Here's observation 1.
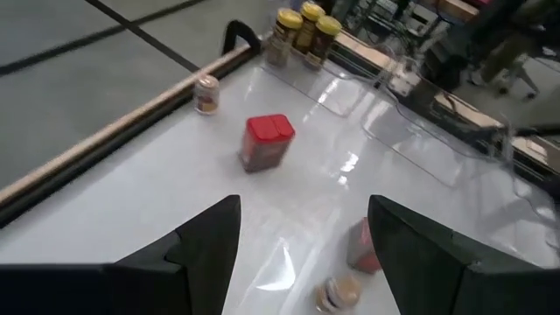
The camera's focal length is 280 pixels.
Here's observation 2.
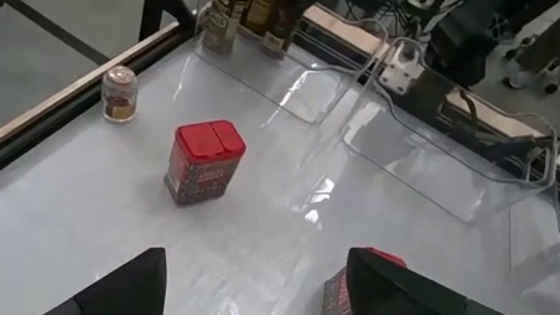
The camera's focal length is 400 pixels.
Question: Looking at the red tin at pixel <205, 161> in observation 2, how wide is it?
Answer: roughly 7.0 centimeters

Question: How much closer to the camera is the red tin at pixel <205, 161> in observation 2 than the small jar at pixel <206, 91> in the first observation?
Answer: 6.9 centimeters

